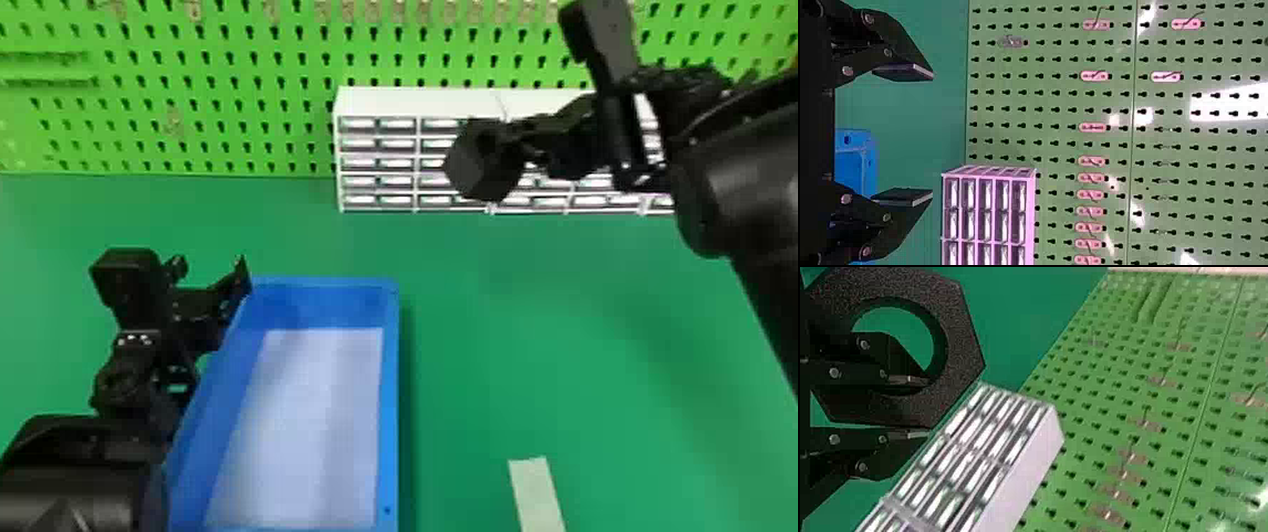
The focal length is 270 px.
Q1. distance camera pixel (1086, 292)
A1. 106.1 centimeters

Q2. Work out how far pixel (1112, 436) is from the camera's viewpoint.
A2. 67.2 centimeters

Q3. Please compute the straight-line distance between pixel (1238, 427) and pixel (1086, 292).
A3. 71.2 centimeters

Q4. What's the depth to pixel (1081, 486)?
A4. 61.2 centimeters

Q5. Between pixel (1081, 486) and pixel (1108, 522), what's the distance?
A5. 9.7 centimeters

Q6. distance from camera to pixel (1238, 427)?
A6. 60.7 centimeters

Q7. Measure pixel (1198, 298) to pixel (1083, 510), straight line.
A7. 81.6 centimeters

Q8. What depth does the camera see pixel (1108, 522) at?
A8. 54.9 centimeters

